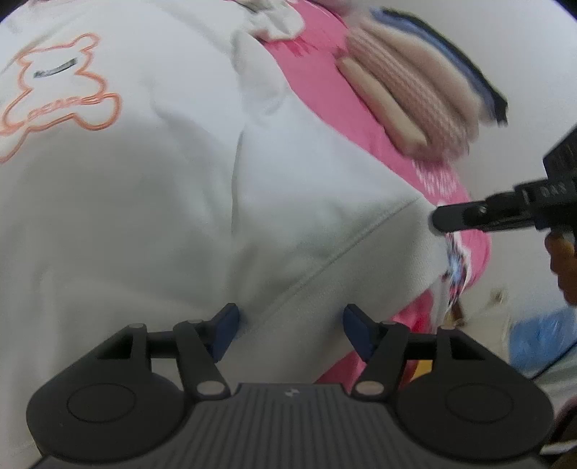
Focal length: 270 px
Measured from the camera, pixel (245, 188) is 20 cm away.
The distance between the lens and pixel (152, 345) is 9 cm.
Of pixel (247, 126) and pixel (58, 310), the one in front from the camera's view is pixel (58, 310).
